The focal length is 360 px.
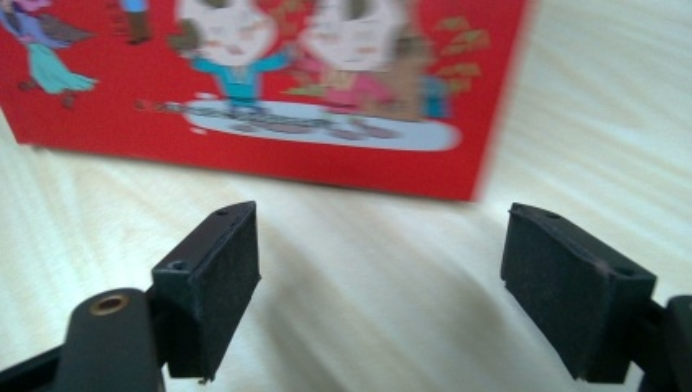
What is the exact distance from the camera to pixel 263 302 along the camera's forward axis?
0.109 meters

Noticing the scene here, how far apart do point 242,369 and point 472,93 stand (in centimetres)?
10.1

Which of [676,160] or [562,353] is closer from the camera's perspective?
[562,353]

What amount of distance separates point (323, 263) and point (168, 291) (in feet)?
0.209

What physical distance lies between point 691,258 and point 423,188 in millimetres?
88

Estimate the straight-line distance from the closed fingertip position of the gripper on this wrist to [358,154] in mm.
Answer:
22

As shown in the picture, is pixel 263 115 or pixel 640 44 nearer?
pixel 263 115

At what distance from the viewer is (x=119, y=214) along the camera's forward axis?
4.98 inches

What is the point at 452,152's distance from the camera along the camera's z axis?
0.112m

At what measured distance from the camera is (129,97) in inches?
4.73

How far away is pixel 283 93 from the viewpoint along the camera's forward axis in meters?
0.110

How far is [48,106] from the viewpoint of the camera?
0.420ft

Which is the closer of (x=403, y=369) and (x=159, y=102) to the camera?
(x=403, y=369)

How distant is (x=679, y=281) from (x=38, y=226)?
0.703 feet

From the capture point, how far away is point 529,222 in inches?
3.12

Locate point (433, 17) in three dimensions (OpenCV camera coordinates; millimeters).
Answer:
(22, -46, 90)

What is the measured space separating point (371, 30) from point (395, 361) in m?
0.088

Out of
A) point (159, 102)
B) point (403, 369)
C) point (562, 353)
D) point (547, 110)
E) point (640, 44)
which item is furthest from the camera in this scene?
point (640, 44)

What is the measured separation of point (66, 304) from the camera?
110mm

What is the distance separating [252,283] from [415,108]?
0.220 feet

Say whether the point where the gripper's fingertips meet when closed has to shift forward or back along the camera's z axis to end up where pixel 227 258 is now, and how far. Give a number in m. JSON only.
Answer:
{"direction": "back", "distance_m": 0.044}

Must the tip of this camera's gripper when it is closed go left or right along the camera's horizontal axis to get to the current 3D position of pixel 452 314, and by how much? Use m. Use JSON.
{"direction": "right", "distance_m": 0.024}

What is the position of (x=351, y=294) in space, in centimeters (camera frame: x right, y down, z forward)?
(0.2, 3.1, 11.0)

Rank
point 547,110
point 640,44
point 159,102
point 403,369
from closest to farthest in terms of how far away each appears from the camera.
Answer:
1. point 403,369
2. point 159,102
3. point 547,110
4. point 640,44

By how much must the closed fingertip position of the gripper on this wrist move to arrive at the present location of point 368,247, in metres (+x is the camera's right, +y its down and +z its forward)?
(-0.001, 0.011, 0.006)

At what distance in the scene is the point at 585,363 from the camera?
6.5 cm

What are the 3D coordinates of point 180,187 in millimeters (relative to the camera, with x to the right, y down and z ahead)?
(-62, -3, 133)
